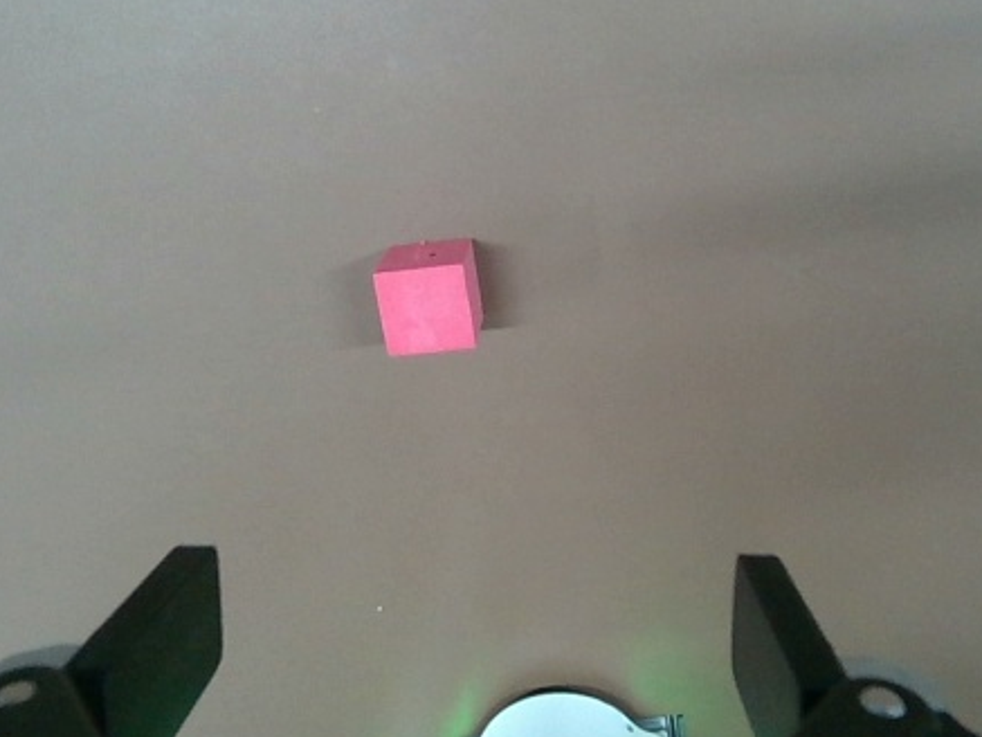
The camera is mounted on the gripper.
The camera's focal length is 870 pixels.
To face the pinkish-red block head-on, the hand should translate 2 in to the left and 1 in up.
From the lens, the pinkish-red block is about 22 in away.
